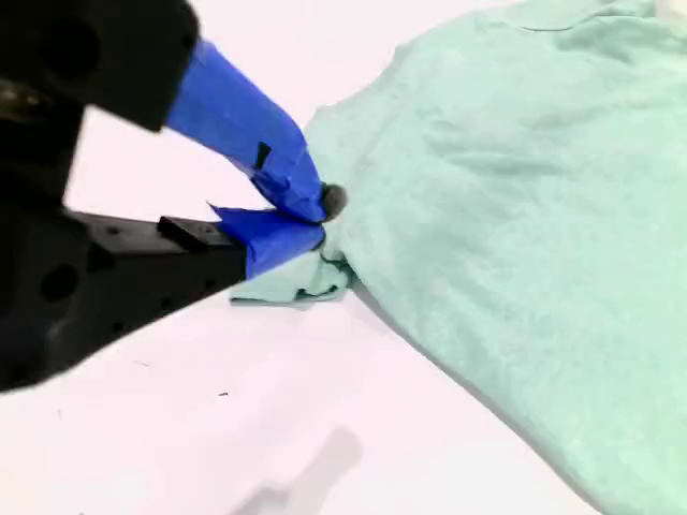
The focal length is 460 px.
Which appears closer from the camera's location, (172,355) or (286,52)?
(172,355)

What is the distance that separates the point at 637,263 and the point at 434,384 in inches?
3.86

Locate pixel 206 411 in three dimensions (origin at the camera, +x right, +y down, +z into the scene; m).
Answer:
(-0.079, 0.089, 0.231)

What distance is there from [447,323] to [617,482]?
3.24 inches

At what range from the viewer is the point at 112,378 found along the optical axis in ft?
0.888

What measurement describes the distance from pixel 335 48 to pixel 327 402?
0.320 meters

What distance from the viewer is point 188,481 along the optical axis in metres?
0.214

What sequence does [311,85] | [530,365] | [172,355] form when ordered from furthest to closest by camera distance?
1. [311,85]
2. [172,355]
3. [530,365]

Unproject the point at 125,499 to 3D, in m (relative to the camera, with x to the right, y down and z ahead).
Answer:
(-0.113, 0.130, 0.222)

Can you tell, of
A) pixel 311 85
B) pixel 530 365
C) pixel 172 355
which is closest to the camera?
pixel 530 365

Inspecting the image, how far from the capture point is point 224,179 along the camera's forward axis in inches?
13.72

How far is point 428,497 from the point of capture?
0.557 ft

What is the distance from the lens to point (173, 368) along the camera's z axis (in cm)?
25.6

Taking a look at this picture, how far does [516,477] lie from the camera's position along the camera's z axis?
0.162 meters

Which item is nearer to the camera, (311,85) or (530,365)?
(530,365)

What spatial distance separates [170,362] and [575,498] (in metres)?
0.207

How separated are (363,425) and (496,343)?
67mm

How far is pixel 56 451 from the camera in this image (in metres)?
0.258

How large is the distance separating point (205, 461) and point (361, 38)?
0.352 meters

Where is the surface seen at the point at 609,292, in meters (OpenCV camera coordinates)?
(0.096, 0.019, 0.186)

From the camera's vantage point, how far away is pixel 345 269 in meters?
0.244

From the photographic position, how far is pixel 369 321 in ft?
0.728

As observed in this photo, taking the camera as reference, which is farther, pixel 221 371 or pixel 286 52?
pixel 286 52
